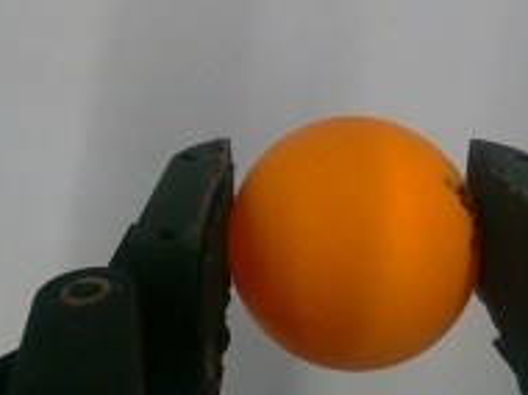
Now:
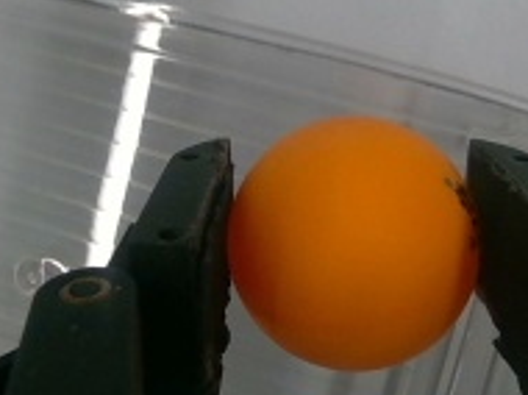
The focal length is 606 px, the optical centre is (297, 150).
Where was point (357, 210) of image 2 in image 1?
moved
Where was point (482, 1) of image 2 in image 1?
out of view
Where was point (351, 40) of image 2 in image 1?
out of view
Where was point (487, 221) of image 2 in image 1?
on the gripper
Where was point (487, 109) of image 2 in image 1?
out of view
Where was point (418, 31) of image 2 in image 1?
out of view
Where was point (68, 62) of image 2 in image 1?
out of view
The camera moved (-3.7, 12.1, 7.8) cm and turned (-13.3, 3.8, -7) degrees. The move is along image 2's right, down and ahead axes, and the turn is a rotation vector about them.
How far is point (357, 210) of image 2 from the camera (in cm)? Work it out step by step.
Same point in image 1: it moved, so can't triangulate
Estimated depth ~ 7.5 cm
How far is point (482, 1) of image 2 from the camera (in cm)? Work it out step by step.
Same point in image 1: out of view, so can't triangulate
Estimated depth ~ 17.3 cm
